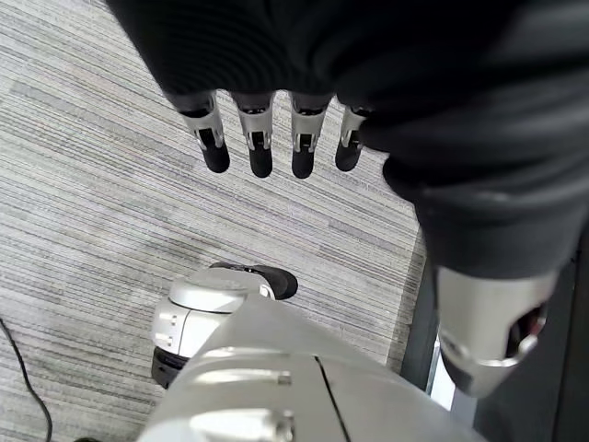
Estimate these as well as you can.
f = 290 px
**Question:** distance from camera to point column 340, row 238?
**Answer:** 0.69 m

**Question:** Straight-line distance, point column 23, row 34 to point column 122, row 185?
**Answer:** 0.34 m

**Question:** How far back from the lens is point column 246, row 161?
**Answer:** 0.64 m

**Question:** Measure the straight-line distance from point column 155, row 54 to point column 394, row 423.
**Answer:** 0.12 m

